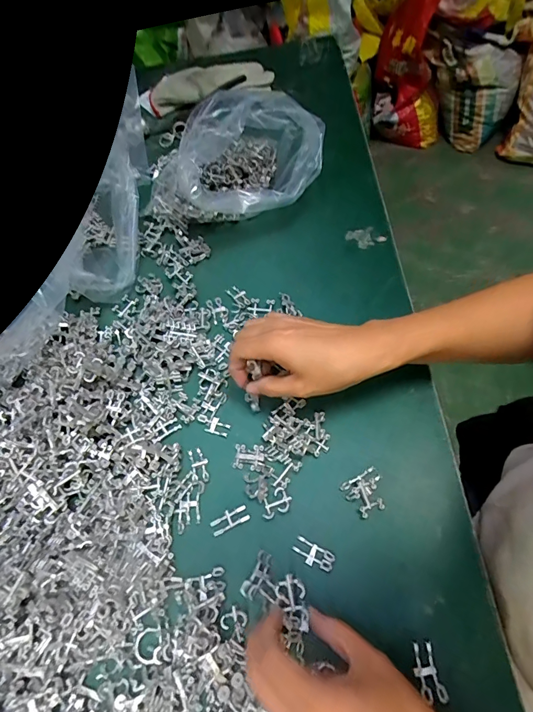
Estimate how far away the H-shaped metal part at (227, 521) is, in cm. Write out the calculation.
Edge pixels: (211, 529), (247, 510)
Physical span ≈ 3.4 cm
Span in the image = √((247 - 211)² + (529 - 510)²) = 41 px
Focal length ≈ 400 px
Depth = focal length × physical span / span in the image = 400 × 3.4 / 41 = 33.2 cm
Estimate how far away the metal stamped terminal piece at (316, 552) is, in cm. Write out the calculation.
Edge pixels: (293, 544), (333, 566)
Physical span ≈ 3.7 cm
Span in the image = √((333 - 293)² + (566 - 544)²) = 46 px
Depth = focal length × physical span / span in the image = 400 × 3.7 / 46 = 32.2 cm
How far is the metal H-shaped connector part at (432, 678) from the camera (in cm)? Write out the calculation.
Edge pixels: (416, 641), (437, 706)
Physical span ≈ 4.8 cm
Span in the image = √((437 - 416)² + (706 - 641)²) = 68 px
Depth = focal length × physical span / span in the image = 400 × 4.8 / 68 = 28.2 cm
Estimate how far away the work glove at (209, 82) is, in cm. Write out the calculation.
Edge pixels: (141, 107), (269, 70)
Physical span ≈ 20.5 cm
Span in the image = √((269 - 141)² + (107 - 70)²) = 133 px
Depth = focal length × physical span / span in the image = 400 × 20.5 / 133 = 61.7 cm
